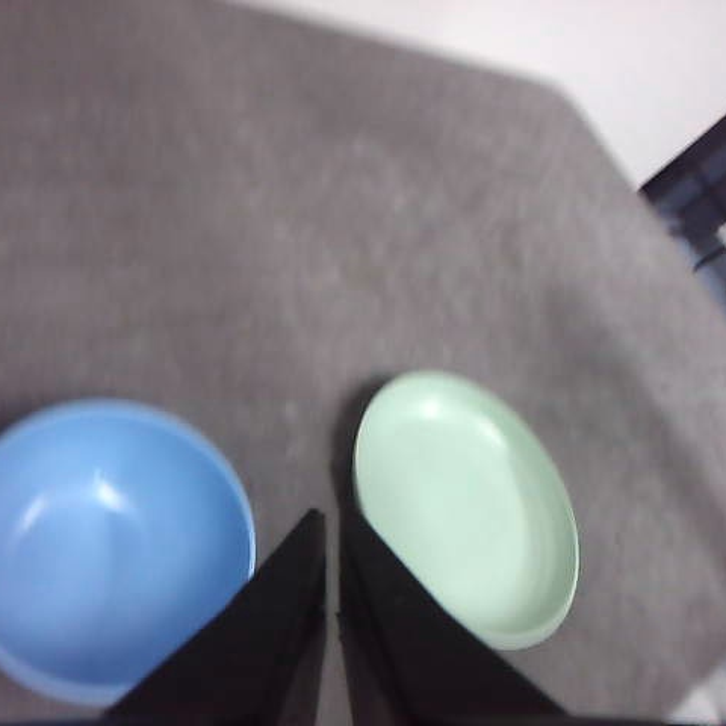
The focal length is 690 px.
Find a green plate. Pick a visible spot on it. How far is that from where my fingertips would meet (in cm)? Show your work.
Where the fingertips would meet: at (338, 529), depth ≈ 12.3 cm
Green plate: at (462, 490), depth ≈ 52.0 cm
Ahead = object depth − fingertip depth = 52.0 − 12.3 = 39.7 cm
Right of the fingertips ≈ 9.6 cm
Down from the fingertips ≈ 6.6 cm
Distance = √(ahead² + right² + down²) = √(39.7² + 9.6² + 6.6²) = 41.4 cm
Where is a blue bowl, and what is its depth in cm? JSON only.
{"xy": [102, 530], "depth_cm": 36.3}
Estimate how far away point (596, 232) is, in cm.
89.9
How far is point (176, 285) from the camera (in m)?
0.477
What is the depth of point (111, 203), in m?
0.484
